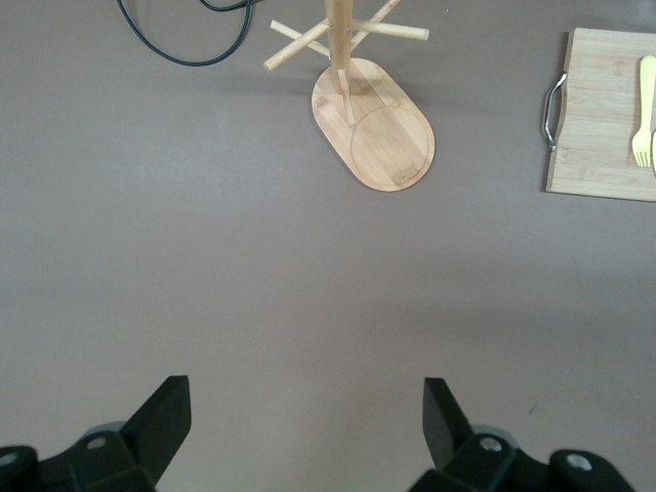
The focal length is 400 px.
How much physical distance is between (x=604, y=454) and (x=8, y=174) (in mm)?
1089

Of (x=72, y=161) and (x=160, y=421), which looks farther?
(x=72, y=161)

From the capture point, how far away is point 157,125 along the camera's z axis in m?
0.626

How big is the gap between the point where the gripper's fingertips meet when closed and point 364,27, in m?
0.366

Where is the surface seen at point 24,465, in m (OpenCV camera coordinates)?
(-0.075, 0.052, 0.096)

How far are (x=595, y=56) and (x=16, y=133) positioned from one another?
901mm

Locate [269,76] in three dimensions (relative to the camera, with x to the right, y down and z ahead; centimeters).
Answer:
(-9.7, -27.0, 61.4)

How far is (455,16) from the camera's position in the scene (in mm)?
597

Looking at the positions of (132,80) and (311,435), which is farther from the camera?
(311,435)

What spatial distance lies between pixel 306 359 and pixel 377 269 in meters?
0.191

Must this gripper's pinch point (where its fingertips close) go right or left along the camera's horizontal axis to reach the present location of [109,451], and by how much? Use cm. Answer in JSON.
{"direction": "left", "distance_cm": 4.7}

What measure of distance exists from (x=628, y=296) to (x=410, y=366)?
369mm

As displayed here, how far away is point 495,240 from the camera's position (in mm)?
631

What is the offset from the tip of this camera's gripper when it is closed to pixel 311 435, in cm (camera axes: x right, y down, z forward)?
(-2.4, 25.2, 51.0)

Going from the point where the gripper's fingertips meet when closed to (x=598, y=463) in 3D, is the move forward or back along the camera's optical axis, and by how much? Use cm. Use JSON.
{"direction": "back", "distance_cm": 7.0}

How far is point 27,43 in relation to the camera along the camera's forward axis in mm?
618

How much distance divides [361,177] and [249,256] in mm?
219

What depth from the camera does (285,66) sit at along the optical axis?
2.007 ft

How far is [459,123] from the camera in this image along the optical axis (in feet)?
2.013

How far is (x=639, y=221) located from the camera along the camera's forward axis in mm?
622

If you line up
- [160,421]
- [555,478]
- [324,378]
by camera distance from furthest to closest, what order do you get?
[324,378] > [160,421] > [555,478]

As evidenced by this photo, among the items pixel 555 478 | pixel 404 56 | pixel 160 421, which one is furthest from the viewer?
pixel 404 56

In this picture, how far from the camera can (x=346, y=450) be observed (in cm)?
67.5

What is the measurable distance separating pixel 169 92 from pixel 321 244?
33.7 cm

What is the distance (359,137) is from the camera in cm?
61.1

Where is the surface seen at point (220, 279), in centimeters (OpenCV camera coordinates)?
(-18.0, 4.7, 64.9)
